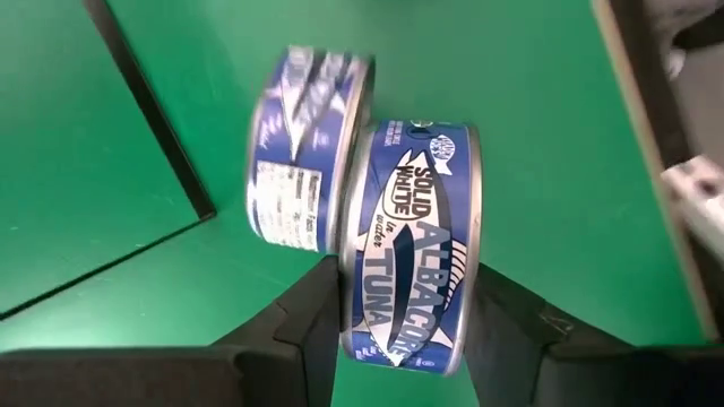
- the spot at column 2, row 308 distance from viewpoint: 213 millimeters
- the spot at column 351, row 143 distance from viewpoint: 97 millimeters
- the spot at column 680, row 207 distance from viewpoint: 190 millimeters
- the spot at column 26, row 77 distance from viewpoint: 190 millimeters
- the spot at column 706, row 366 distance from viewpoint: 35 millimeters
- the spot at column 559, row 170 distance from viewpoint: 191 millimeters
